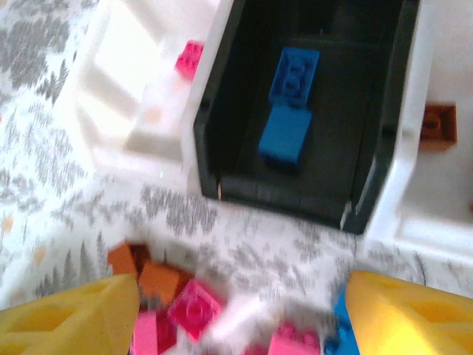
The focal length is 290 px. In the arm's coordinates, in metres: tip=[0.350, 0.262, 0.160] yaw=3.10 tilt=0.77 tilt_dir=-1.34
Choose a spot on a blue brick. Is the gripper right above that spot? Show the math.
Blue brick: pixel (293, 79)
Spot straight below the gripper: (287, 274)
Error right in the image ≈ 0.019 m
Error up in the image ≈ 0.154 m
Image right, in the arm's axes = (cos(yaw), sin(yaw)) = (cos(3.10), sin(3.10)) = (-0.999, 0.042)
Image up, in the arm's axes = (-sin(yaw), cos(yaw)) = (-0.042, -0.999)
Move = error right × image right + error up × image up = 0.019 × (-0.999, 0.042) + 0.154 × (-0.042, -0.999) = (-0.025, -0.153) m
Target = tip + move = (0.350, 0.262) + (-0.025, -0.153) = (0.325, 0.109) m
Distance to move = √((-0.025)² + (-0.153)²) = 0.155 m
Lined up (within 0.02 m)? 0.155 ≥ 0.02, so no
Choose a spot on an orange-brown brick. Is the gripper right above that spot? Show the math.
Orange-brown brick: pixel (163, 281)
Spot straight below the gripper: (287, 274)
Error right in the image ≈ -0.089 m
Error up in the image ≈ -0.004 m
Image right, in the arm's axes = (cos(yaw), sin(yaw)) = (cos(3.10), sin(3.10)) = (-0.999, 0.042)
Image up, in the arm's axes = (-sin(yaw), cos(yaw)) = (-0.042, -0.999)
Move = error right × image right + error up × image up = -0.089 × (-0.999, 0.042) + (-0.004) × (-0.042, -0.999) = (0.089, 0.000) m
Target = tip + move = (0.350, 0.262) + (0.089, 0.000) = (0.439, 0.262) m
Distance to move = √(0.089² + 0.000²) = 0.089 m
Lined up (within 0.02 m)? 0.089 ≥ 0.02, so no
